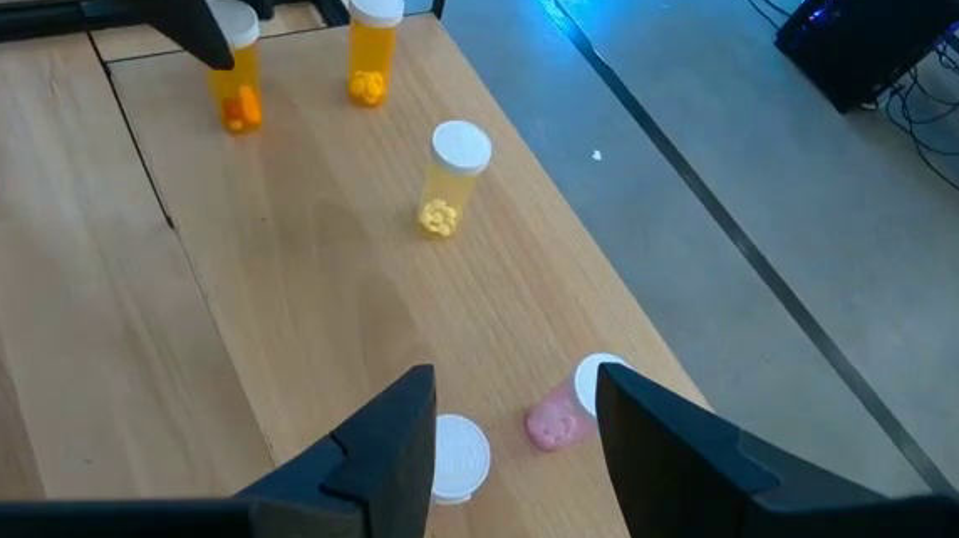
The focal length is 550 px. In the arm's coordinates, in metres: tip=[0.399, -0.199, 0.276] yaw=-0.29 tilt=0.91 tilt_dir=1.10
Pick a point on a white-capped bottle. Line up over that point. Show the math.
White-capped bottle: pixel (458, 455)
Where the gripper would land: (456, 466)
Error right in the image ≈ 0.001 m
Error up in the image ≈ 0.003 m
Image right, in the arm's axes = (cos(yaw), sin(yaw)) = (cos(-0.29), sin(-0.29)) = (0.958, -0.286)
Image up, in the arm's axes = (-sin(yaw), cos(yaw)) = (0.286, 0.958)
Move = error right * image right + error up * image up = 0.001 * (0.958, -0.286) + 0.003 * (0.286, 0.958) = (0.002, 0.003) m
Goal = tip + move = (0.399, -0.199) + (0.002, 0.003) = (0.401, -0.196) m
Length of the move = sqrt(0.002^2 + 0.003^2) = 0.004 m
Lined up before the move (within 0.02 m)? 0.004 < 0.02, so yes
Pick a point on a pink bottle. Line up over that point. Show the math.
Pink bottle: pixel (555, 424)
Where the gripper would land: (456, 466)
Error right in the image ≈ 0.053 m
Error up in the image ≈ 0.032 m
Image right, in the arm's axes = (cos(yaw), sin(yaw)) = (cos(-0.29), sin(-0.29)) = (0.958, -0.286)
Image up, in the arm's axes = (-sin(yaw), cos(yaw)) = (0.286, 0.958)
Move = error right * image right + error up * image up = 0.053 * (0.958, -0.286) + 0.032 * (0.286, 0.958) = (0.060, 0.015) m
Goal = tip + move = (0.399, -0.199) + (0.060, 0.015) = (0.459, -0.184) m
Length of the move = sqrt(0.060^2 + 0.015^2) = 0.062 m
Lined up before the move (within 0.02 m)? 0.062 >= 0.02, so no
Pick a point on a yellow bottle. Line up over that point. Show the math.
Yellow bottle: pixel (450, 178)
Where the gripper would land: (456, 466)
Error right in the image ≈ -0.004 m
Error up in the image ≈ 0.125 m
Image right, in the arm's axes = (cos(yaw), sin(yaw)) = (cos(-0.29), sin(-0.29)) = (0.958, -0.286)
Image up, in the arm's axes = (-sin(yaw), cos(yaw)) = (0.286, 0.958)
Move = error right * image right + error up * image up = -0.004 * (0.958, -0.286) + 0.125 * (0.286, 0.958) = (0.032, 0.121) m
Goal = tip + move = (0.399, -0.199) + (0.032, 0.121) = (0.431, -0.078) m
Length of the move = sqrt(0.032^2 + 0.121^2) = 0.125 m
Lined up before the move (within 0.02 m)? 0.125 >= 0.02, so no
